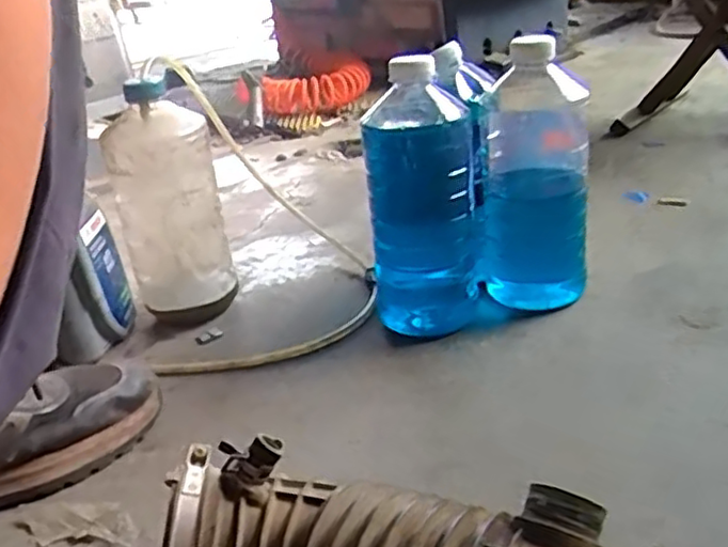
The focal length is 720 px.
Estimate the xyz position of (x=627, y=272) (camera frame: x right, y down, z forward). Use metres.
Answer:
(0.287, -0.001, 0.785)

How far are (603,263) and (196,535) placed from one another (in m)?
0.57

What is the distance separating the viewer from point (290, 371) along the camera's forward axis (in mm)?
679

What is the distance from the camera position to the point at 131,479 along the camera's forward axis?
561 millimetres

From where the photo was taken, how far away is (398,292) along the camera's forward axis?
712mm

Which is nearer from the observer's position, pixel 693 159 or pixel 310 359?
pixel 310 359

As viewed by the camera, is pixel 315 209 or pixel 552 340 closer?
pixel 552 340

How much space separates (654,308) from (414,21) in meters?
1.18

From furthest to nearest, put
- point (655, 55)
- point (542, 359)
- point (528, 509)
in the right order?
point (655, 55) → point (542, 359) → point (528, 509)

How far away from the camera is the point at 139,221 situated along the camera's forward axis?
74.4cm

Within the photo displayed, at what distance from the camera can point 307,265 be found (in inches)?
35.16

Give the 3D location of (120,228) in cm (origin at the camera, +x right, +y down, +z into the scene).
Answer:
(-25.7, -4.8, 75.8)

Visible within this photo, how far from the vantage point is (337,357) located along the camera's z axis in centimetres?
68.4

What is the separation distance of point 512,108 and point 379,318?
246mm

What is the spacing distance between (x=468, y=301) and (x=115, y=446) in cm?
35.6

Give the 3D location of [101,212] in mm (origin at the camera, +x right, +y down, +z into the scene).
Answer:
(-269, -63, 739)

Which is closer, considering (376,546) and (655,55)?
(376,546)

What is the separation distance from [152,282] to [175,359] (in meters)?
0.10

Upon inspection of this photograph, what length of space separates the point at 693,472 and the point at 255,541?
0.992 ft

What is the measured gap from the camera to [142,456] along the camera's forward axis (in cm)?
59.0

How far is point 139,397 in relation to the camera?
60.7 cm

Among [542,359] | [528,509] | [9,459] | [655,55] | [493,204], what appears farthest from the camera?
[655,55]

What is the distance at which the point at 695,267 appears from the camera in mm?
749
